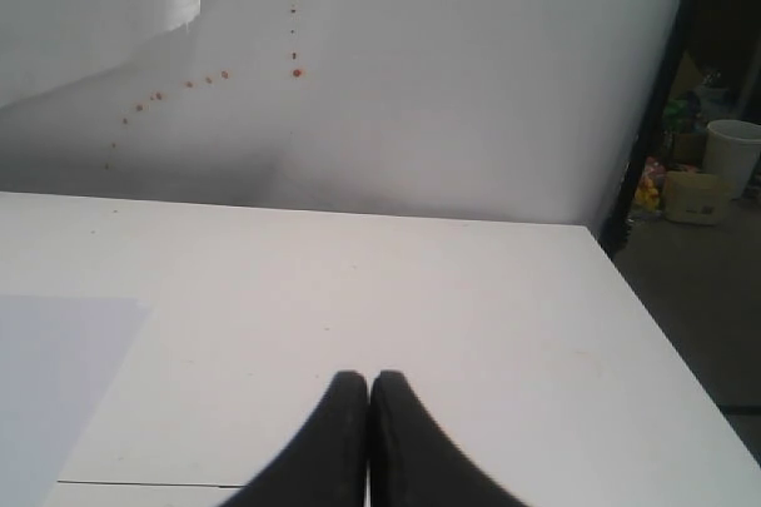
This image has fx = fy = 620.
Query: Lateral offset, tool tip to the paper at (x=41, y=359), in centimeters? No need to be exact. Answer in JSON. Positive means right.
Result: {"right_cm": -23}
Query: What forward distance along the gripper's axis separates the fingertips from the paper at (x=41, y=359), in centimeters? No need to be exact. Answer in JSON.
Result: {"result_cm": 31}
